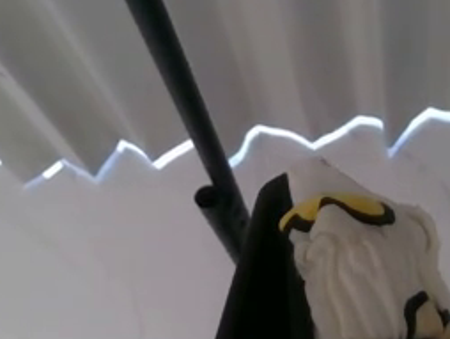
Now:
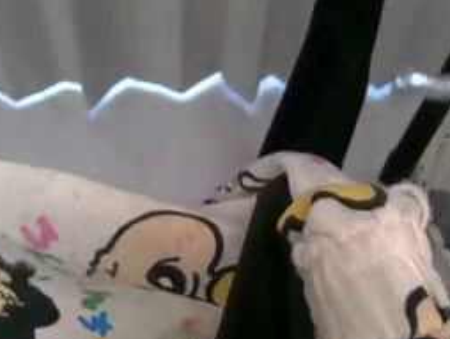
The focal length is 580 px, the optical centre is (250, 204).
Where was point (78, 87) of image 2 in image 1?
[378, 122]
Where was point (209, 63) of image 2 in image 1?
out of view
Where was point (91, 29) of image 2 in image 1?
[397, 62]
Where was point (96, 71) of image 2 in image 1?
[397, 105]
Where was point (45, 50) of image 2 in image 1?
[344, 87]
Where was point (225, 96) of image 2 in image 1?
out of view
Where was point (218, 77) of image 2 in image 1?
out of view
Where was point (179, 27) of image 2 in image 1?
out of view
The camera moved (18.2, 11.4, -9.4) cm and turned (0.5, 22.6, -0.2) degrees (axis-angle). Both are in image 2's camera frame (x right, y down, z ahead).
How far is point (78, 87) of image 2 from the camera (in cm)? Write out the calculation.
In image 1: (378, 122)
Lens distortion: small
Corrected for the turn = (378, 122) rotated by (-0.5, -22.6, 0.2) degrees = (146, 128)
Parallax in x = 146 − 78 = 68 px
Pixels from centre = 146 − 250 = -104 px
Depth = (focal length × move right − pixels from centre × move ahead) / parallax = (580 × 18.2 − (-104) × (-9.4)) / 68 = (10556 − 977.6) / 68 = 9578.4 / 68 = 140.9 cm
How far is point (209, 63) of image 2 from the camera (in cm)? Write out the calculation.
In image 1: out of view, so can't triangulate
Estimated depth ≈ 145.2 cm
